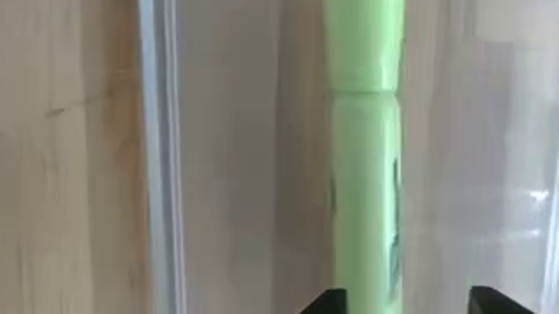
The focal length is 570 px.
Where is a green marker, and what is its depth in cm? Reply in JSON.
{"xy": [363, 0], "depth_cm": 12.8}
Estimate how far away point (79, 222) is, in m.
0.128
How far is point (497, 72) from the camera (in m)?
0.163
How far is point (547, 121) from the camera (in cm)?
17.4
